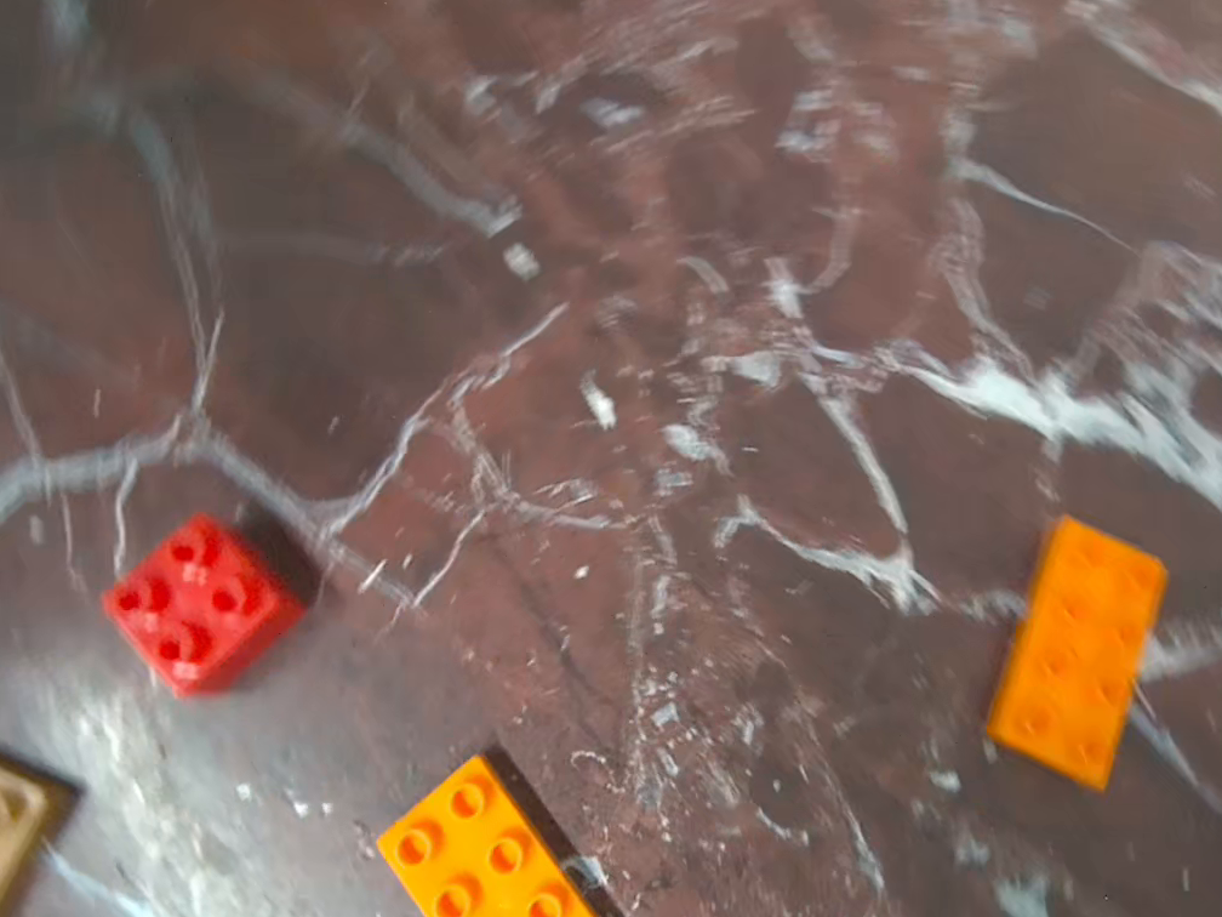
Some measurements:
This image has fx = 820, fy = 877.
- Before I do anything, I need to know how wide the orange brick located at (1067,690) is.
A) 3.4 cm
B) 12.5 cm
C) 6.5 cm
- A
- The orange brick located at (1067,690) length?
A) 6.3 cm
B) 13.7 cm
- A
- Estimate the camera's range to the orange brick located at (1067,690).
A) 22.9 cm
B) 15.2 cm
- A
